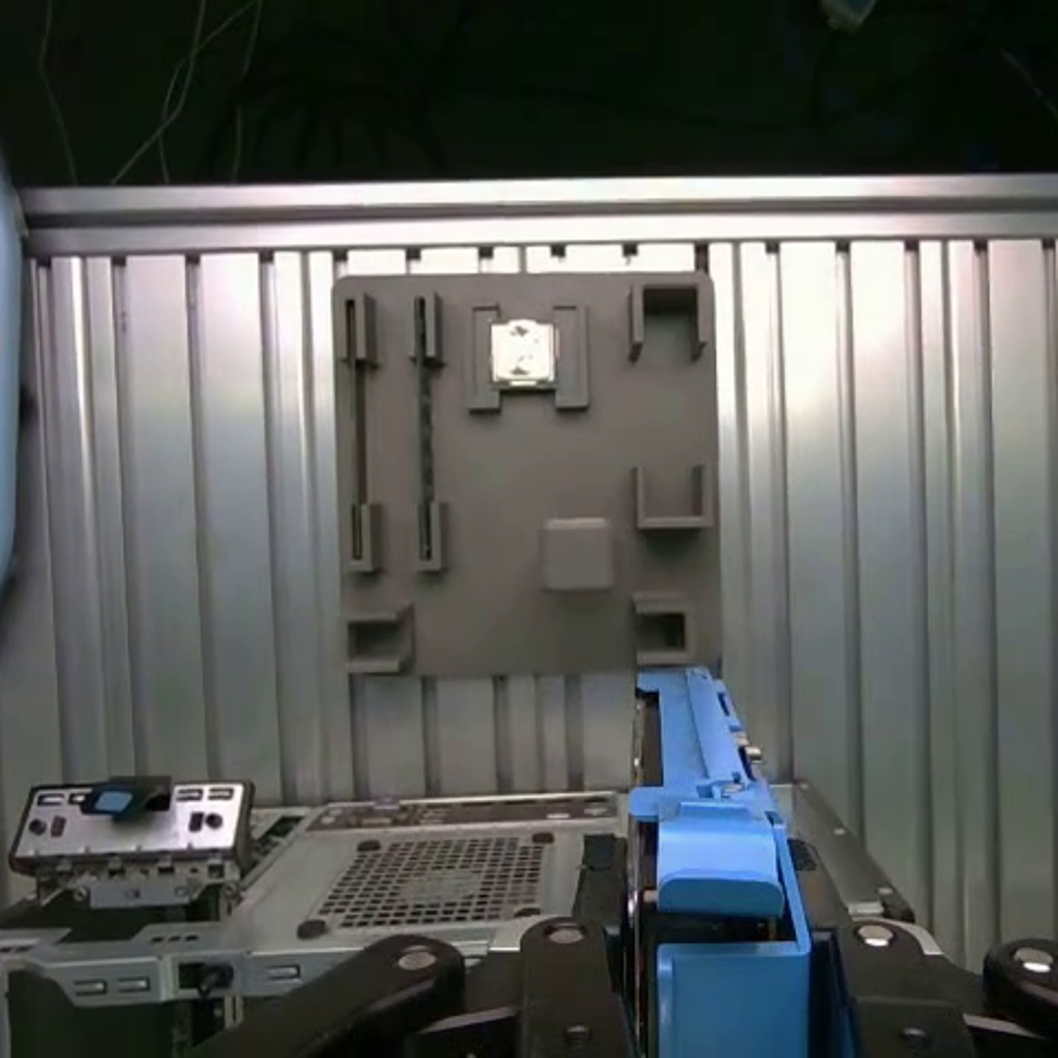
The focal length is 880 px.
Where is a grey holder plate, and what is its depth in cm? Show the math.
Pixel: (527, 477)
Edges: (523, 274), (532, 673)
Span in the image = √((532 - 523)² + (673 - 274)²) = 399 px
Real span ≈ 21.7 cm
Distance = focal length × real span / span in the image = 880 × 21.7 / 399 = 47.9 cm
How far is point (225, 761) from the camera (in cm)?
48.2
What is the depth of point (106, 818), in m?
0.35
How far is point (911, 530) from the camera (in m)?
0.50
